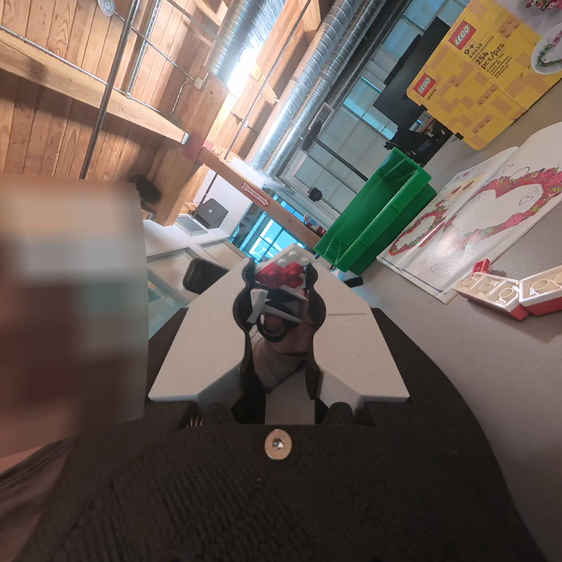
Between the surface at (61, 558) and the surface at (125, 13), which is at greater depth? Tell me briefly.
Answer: The surface at (125, 13) is further.
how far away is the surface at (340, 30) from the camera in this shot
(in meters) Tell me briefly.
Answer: The depth is 3.84 m.
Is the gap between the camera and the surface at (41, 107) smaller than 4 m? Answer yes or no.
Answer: yes
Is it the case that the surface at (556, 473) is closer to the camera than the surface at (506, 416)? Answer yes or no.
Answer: yes
